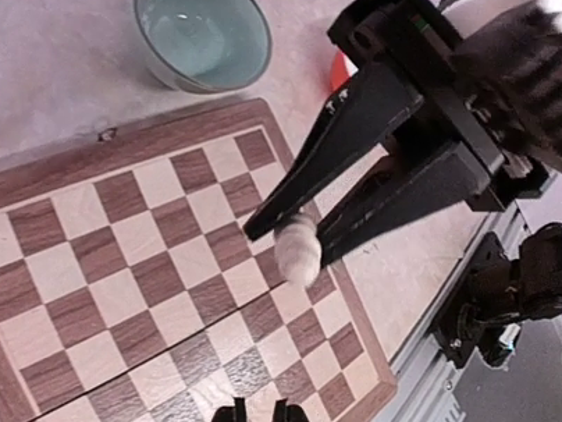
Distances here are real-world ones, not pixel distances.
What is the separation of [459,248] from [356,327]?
240 mm

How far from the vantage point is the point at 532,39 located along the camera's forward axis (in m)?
0.090

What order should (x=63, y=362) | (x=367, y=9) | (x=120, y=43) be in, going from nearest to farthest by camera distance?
(x=367, y=9), (x=63, y=362), (x=120, y=43)

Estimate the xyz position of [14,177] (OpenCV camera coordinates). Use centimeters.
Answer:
(-16.4, -1.9, 27.2)

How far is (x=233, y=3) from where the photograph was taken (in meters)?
0.385

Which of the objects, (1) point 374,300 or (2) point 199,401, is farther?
(1) point 374,300

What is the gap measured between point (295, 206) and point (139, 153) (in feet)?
0.649

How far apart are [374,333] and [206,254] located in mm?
201

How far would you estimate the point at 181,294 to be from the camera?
321 mm

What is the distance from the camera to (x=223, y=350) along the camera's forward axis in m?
0.327

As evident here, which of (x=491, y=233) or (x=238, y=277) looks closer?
(x=238, y=277)

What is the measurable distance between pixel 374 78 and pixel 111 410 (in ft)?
0.791

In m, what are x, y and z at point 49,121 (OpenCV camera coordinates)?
(-0.164, -0.062, 0.318)

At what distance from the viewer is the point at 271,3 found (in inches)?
19.53

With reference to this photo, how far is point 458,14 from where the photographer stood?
0.480 feet

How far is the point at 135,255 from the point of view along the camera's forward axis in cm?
30.9

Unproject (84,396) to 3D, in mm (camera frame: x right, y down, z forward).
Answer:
(-115, 112, 263)

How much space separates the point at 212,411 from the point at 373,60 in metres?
0.251

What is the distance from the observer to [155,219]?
0.324m

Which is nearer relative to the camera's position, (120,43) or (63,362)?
(63,362)

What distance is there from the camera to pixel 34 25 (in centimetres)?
32.6

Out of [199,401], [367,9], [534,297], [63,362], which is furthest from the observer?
[534,297]

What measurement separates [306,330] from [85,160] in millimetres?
206
